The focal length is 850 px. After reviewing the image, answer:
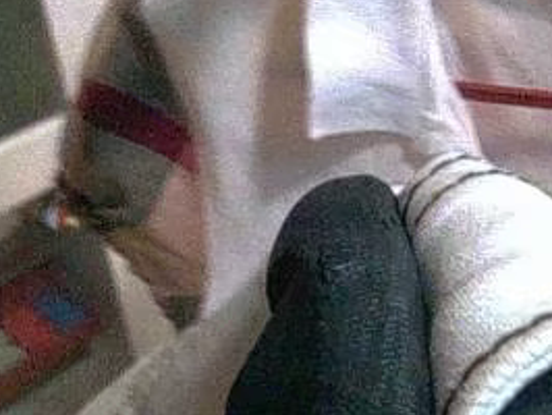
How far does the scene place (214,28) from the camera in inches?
11.18

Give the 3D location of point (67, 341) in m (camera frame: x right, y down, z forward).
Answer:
(-0.225, 0.146, 0.948)

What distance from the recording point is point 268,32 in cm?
27.8

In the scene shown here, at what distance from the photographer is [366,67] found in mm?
255

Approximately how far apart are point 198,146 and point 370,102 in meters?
0.076

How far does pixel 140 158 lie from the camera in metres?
0.324

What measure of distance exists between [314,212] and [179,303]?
0.281 m

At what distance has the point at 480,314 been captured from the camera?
0.223 feet

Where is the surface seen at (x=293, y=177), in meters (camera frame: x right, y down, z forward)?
(0.007, -0.010, 0.285)

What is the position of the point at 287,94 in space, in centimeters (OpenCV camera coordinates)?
(0.4, -3.8, 28.1)

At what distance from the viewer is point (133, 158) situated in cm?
32.5

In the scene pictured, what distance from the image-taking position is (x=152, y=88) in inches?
12.34

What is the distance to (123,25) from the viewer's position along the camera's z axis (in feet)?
1.019

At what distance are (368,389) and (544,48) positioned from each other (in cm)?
22.5

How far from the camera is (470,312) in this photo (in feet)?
0.227

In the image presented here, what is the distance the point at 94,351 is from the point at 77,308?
0.052 metres
